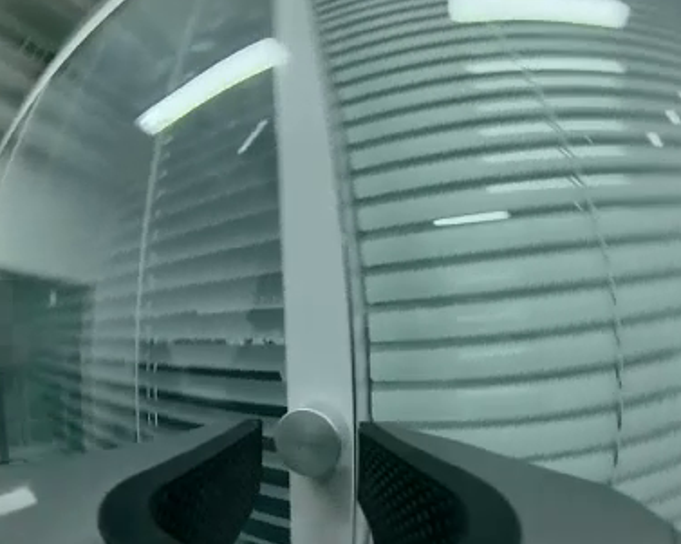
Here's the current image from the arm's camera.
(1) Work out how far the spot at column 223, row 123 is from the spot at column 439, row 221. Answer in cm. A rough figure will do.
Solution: Somewhere around 21 cm.
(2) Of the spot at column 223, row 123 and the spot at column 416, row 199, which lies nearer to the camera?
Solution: Closer: the spot at column 416, row 199
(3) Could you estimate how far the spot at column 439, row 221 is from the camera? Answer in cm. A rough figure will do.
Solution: 15 cm.
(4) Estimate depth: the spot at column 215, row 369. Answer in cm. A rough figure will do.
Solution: Depth: 17 cm.
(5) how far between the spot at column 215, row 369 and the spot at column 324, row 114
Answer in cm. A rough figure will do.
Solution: Straight line: 18 cm.
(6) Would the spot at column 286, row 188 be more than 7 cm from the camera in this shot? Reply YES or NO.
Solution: YES
